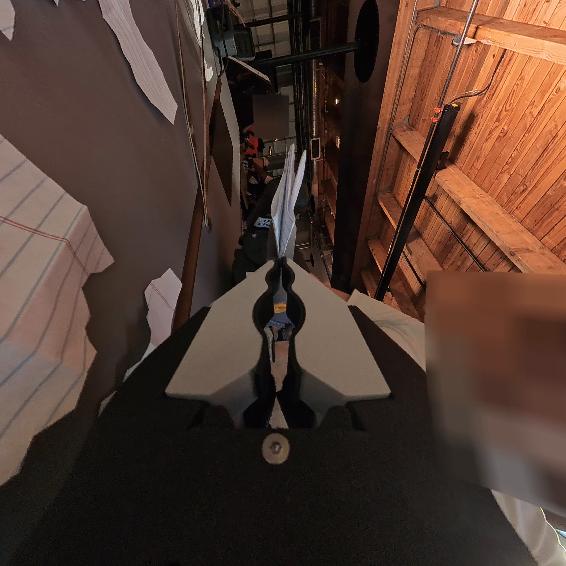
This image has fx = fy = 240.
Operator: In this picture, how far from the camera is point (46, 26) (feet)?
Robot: 0.3
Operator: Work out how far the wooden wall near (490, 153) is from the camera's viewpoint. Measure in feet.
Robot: 8.4
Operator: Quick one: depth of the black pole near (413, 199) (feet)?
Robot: 11.0
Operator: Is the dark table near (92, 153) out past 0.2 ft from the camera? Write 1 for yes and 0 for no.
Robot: 1
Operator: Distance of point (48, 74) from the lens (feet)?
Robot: 0.3
